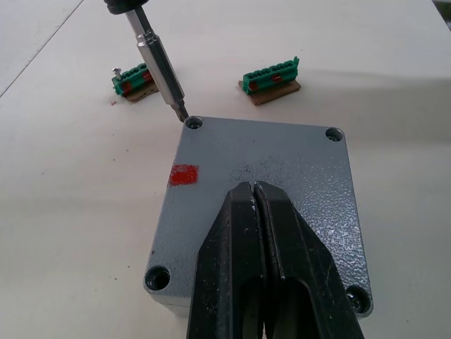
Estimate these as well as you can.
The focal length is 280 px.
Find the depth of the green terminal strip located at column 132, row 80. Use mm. The green terminal strip located at column 132, row 80 sits about 189 millimetres away.
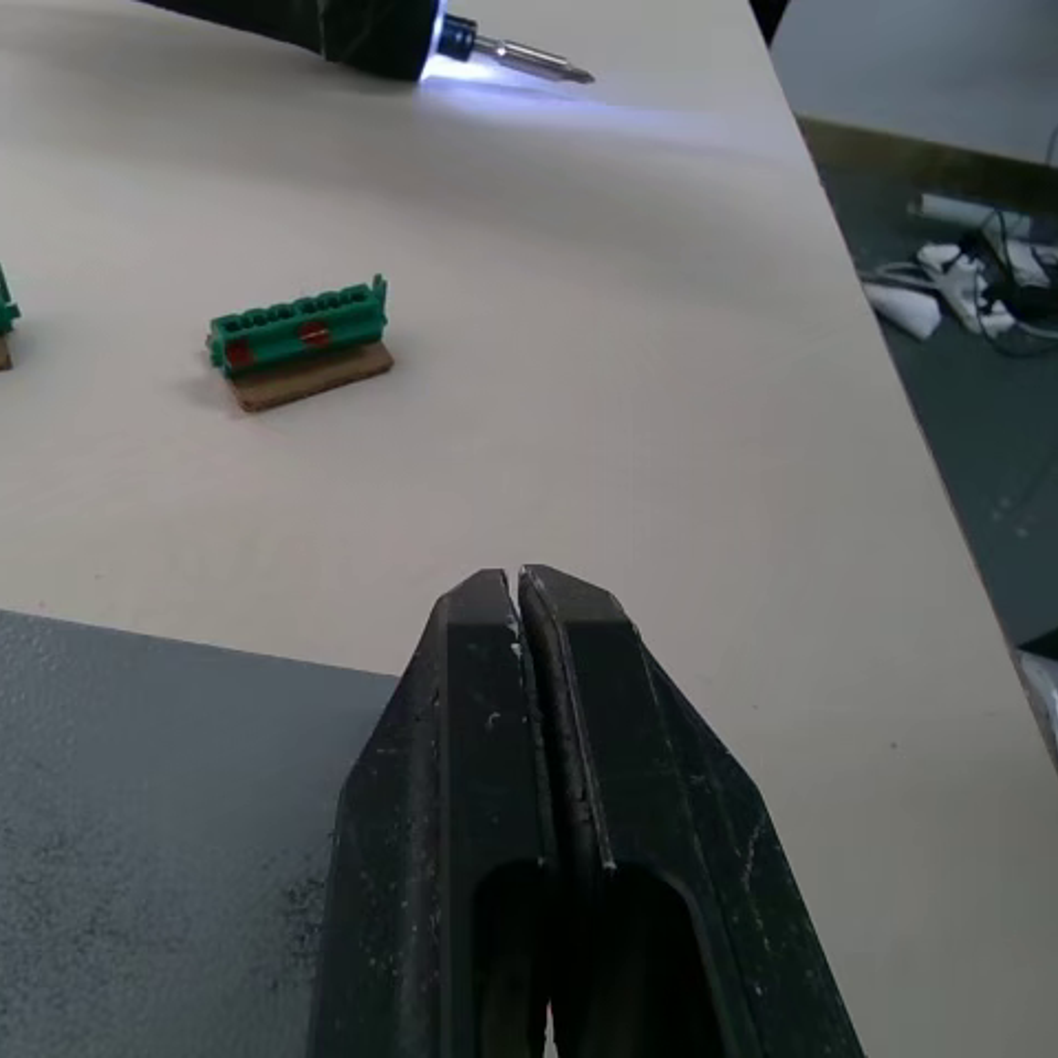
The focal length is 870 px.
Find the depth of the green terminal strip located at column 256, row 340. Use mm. The green terminal strip located at column 256, row 340 sits about 192 millimetres away.
